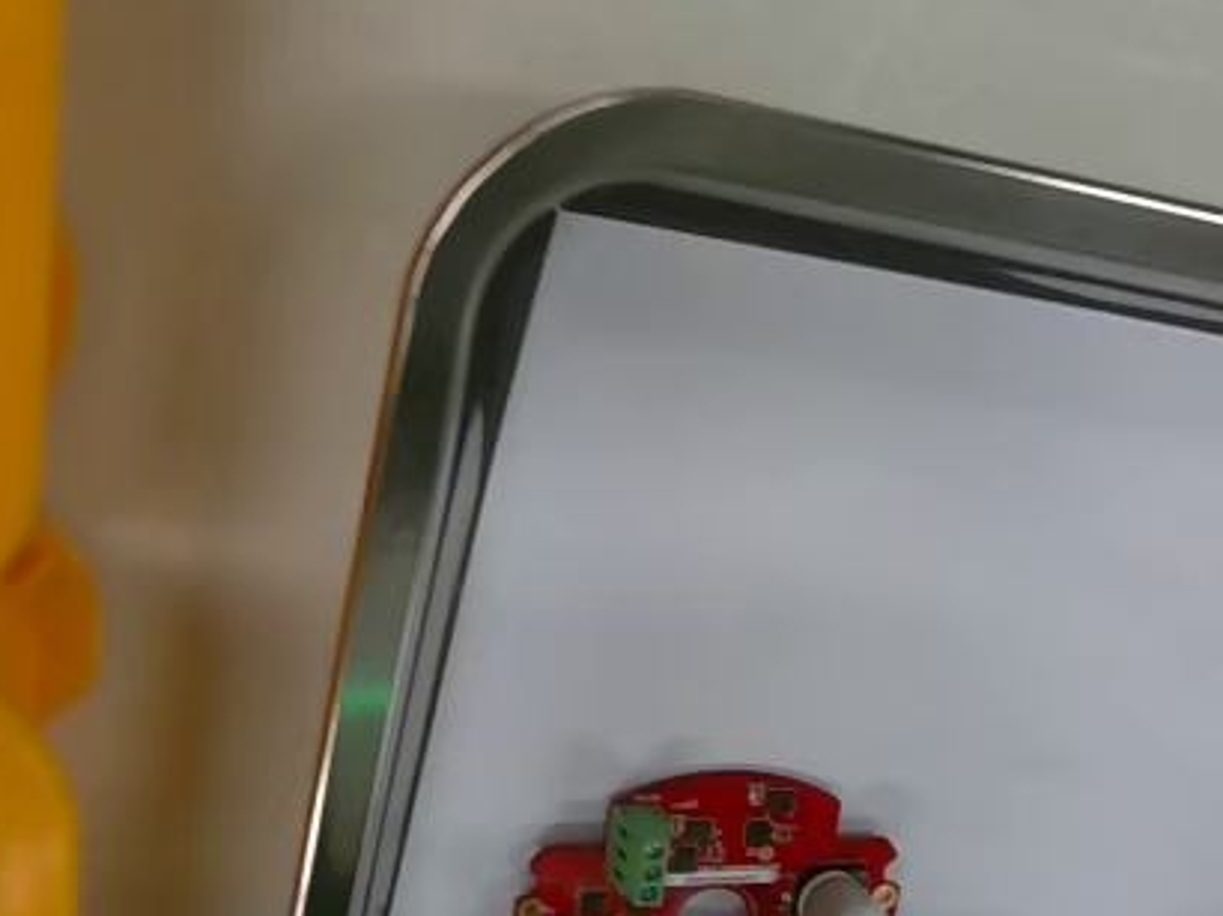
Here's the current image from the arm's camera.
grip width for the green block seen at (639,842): 1.3 cm
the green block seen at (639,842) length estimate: 2.1 cm
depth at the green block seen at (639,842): 24.6 cm
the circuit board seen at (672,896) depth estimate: 25.9 cm
